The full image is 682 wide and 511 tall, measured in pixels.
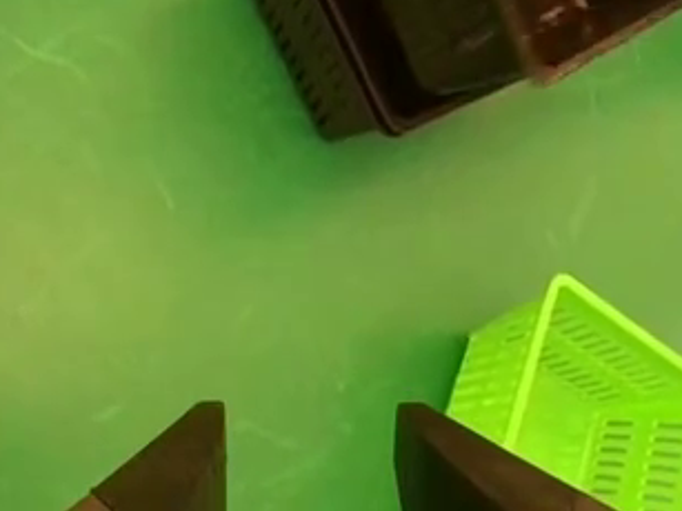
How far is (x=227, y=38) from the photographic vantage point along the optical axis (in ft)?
1.013

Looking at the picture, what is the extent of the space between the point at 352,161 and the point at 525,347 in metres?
0.112

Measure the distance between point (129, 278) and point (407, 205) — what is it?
0.140 metres

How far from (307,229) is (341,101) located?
0.055m

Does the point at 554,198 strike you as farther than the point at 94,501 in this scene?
Yes

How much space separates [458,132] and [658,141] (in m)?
0.156

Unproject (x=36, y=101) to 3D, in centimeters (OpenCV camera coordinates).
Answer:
(-11.2, -5.7, 25.8)

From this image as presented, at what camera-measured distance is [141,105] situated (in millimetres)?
281

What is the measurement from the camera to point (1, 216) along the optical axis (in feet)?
0.795

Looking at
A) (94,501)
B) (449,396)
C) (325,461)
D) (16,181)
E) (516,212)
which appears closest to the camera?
(94,501)

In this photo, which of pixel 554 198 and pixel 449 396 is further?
pixel 554 198

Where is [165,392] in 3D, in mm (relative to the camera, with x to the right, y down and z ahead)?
(-66, 51, 263)

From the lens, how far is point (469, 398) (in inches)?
12.26

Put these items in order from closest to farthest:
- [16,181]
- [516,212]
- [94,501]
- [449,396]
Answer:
[94,501] → [16,181] → [449,396] → [516,212]

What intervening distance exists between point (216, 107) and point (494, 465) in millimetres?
242

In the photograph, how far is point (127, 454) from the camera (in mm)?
250

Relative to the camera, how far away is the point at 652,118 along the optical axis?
0.461 m

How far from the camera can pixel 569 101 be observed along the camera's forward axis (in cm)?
42.2

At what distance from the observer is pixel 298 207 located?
1.023 feet

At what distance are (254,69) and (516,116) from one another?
153 millimetres

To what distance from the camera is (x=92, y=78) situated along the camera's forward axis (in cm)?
27.2

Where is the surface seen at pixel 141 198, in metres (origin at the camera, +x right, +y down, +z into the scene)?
(-0.078, -0.022, 0.273)

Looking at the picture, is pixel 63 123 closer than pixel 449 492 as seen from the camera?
No
